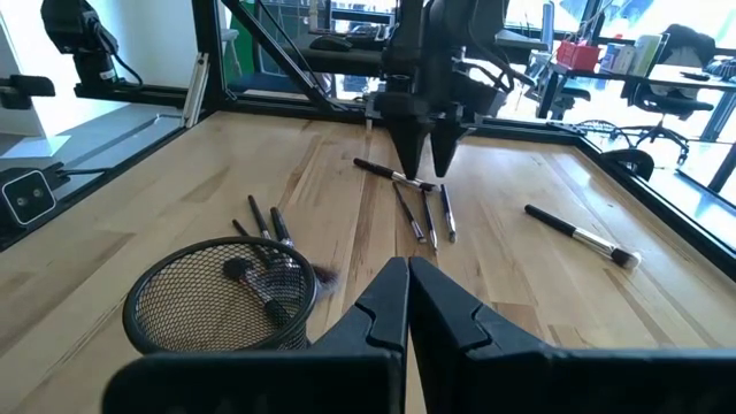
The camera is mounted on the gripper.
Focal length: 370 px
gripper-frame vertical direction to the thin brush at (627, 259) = Down.
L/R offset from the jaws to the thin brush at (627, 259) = Right: 0.259 m.
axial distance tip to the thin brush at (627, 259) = 0.253 m.
